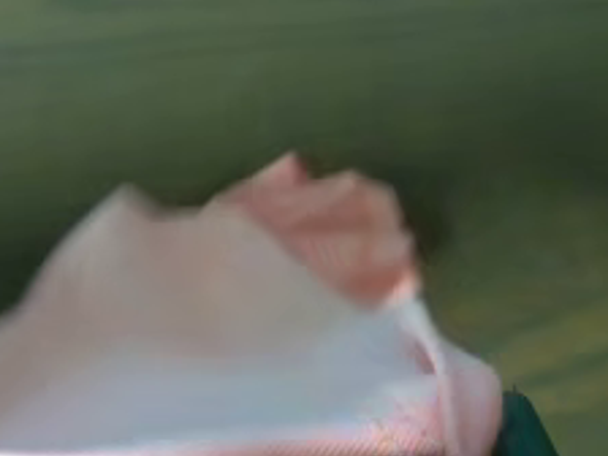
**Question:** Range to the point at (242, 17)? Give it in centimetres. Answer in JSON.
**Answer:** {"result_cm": 46.1}

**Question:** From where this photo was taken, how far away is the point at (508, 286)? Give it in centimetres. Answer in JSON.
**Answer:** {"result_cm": 37.5}

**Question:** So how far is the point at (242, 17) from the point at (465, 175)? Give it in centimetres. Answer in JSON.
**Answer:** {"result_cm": 14.8}

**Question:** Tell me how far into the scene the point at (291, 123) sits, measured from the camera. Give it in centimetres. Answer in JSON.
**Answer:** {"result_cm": 43.2}

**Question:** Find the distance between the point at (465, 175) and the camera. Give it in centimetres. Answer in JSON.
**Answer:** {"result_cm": 39.8}

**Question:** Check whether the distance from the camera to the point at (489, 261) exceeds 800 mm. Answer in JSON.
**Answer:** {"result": false}

